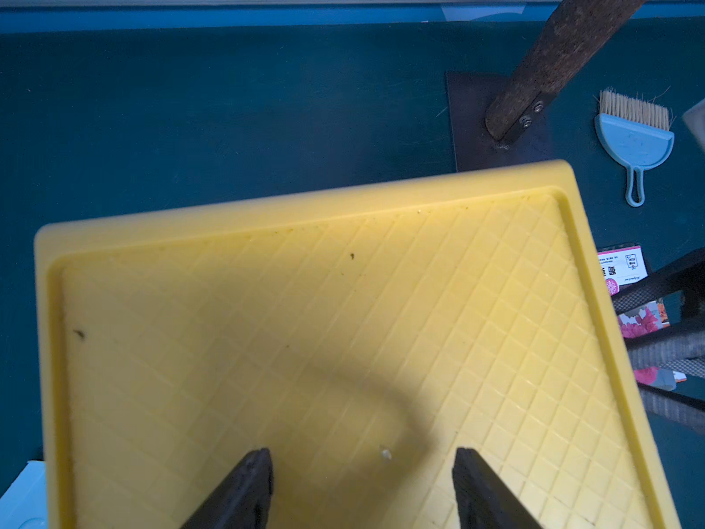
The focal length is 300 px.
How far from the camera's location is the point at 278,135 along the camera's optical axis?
35.1 cm

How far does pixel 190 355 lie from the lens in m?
0.096

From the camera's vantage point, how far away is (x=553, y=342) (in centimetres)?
11.0

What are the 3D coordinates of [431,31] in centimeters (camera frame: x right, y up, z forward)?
(10.6, 29.1, 39.9)

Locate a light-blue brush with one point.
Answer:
[634, 137]

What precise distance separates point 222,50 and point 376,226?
1.225 feet

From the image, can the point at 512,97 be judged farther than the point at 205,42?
No

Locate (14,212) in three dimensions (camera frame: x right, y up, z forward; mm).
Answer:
(-335, 49, 310)

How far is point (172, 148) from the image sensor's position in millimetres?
336

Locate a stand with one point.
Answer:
(495, 119)

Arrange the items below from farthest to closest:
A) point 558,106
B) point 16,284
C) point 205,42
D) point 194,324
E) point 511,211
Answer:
point 558,106 → point 205,42 → point 16,284 → point 511,211 → point 194,324

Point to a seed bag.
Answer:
[624,270]

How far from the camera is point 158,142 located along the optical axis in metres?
0.336

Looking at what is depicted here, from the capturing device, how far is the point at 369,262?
0.109m

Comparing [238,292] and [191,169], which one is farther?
[191,169]

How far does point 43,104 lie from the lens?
0.332 m

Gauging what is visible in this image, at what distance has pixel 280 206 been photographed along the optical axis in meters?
0.110

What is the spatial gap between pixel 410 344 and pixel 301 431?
0.045 metres

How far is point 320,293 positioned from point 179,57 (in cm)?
39.2

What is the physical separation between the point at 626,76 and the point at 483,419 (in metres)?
0.568
